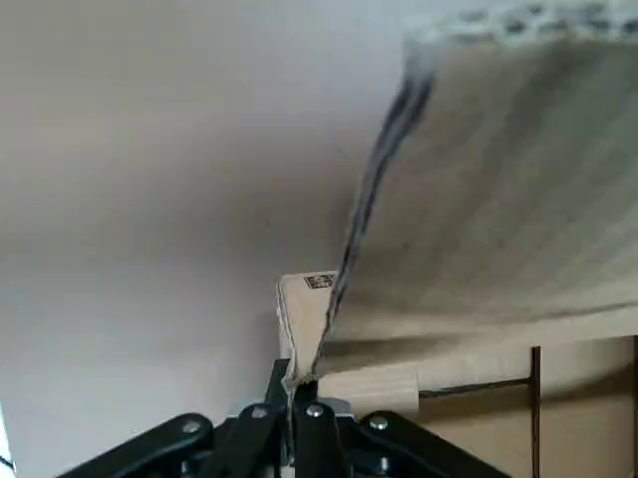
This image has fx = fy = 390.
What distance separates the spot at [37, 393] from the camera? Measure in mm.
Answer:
397 mm
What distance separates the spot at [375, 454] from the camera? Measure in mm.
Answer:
97 mm
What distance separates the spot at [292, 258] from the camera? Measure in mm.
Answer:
386 mm
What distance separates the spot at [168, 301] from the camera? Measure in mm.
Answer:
389 mm
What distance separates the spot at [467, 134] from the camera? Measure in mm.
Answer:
97 mm
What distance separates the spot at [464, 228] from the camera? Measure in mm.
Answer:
114 mm
